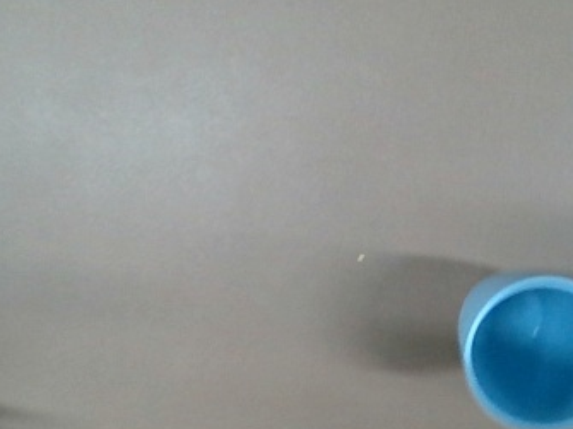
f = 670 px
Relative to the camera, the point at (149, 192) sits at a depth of 0.459 m.
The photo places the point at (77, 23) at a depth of 0.460 m.
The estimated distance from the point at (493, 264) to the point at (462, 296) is 0.029 m.
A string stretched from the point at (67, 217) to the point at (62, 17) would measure 0.136 m.
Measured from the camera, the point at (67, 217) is 0.467 m away.
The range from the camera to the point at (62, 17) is 0.461 m.
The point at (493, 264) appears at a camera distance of 0.431 m.
